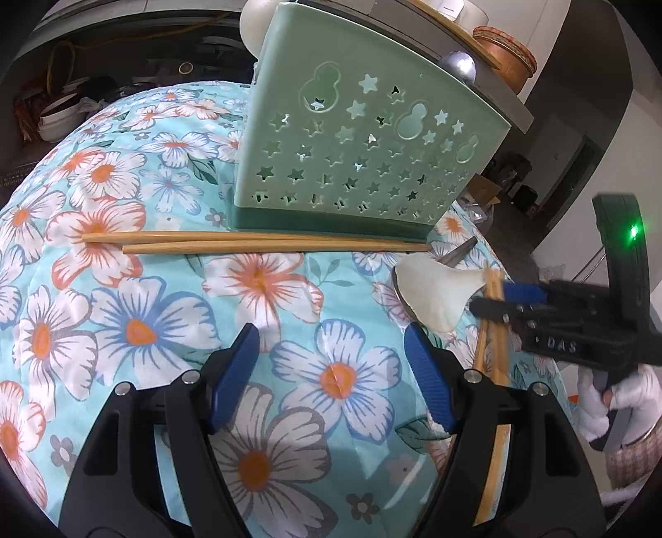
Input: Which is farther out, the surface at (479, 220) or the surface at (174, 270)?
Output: the surface at (479, 220)
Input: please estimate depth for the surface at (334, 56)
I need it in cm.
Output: Its depth is about 8.7 centimeters.
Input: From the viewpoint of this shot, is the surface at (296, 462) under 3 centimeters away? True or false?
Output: False
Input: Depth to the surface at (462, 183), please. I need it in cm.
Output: 18.5 centimeters, roughly.
